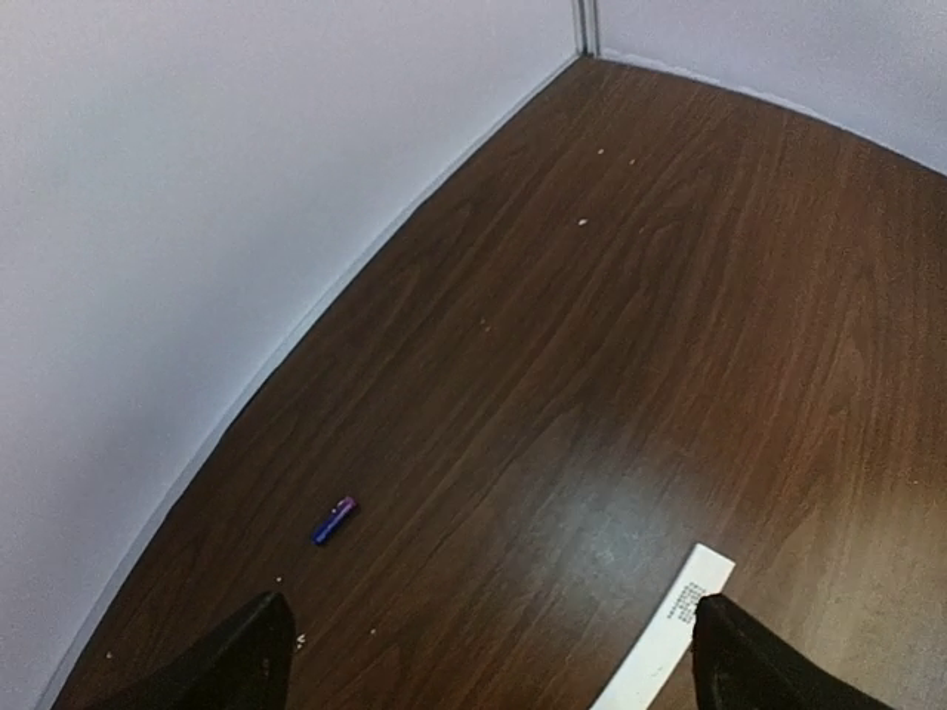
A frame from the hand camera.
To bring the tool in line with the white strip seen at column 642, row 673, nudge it right.
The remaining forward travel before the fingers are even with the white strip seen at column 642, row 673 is 9.2 cm.
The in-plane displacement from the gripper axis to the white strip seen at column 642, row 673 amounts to 9.1 cm right and 18.2 cm down.
